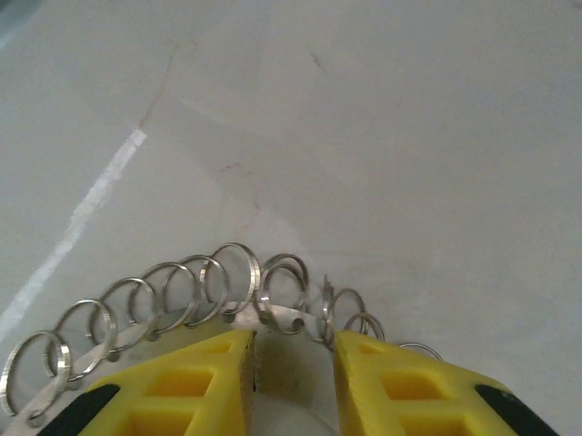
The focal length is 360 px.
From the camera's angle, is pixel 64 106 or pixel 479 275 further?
pixel 479 275

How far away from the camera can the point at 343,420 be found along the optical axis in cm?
8.4

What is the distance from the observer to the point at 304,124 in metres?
0.142

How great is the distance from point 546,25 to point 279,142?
16.4 centimetres

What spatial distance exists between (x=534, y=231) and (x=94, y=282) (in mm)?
175

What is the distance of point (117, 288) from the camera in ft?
0.374

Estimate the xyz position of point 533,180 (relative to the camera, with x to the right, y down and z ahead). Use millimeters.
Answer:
(111, -17, 162)

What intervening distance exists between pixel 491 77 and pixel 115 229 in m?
0.178

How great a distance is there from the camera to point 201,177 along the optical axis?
12.8cm

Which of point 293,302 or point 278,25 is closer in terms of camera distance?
point 293,302

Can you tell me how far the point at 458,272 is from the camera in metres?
0.142

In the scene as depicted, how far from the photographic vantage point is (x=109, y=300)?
11.3cm

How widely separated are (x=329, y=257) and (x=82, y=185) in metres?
0.089

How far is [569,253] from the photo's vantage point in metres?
0.157

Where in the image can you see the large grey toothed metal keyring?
(275,320)

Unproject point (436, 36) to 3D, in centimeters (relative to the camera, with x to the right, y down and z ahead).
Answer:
(7.0, -8.6, 16.8)

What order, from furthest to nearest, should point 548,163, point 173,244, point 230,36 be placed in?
point 548,163 > point 230,36 > point 173,244

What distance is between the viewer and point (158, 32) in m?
0.137
